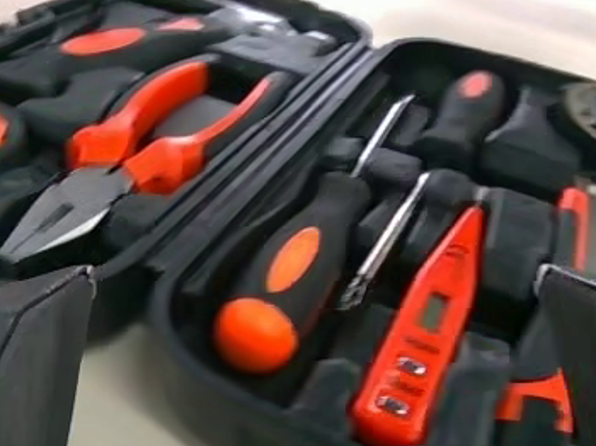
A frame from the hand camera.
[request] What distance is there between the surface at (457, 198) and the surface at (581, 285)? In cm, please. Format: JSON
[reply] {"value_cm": 13.5}
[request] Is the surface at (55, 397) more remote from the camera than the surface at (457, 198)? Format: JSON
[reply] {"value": false}
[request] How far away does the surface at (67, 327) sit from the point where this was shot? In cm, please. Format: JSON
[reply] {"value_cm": 9.0}
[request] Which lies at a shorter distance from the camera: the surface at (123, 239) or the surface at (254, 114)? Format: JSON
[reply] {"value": "surface at (123, 239)"}
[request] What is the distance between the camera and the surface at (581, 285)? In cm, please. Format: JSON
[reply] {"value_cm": 9.3}
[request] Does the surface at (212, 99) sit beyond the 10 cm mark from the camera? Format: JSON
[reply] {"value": true}
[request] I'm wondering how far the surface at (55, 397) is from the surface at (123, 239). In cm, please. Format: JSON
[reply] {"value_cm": 10.3}
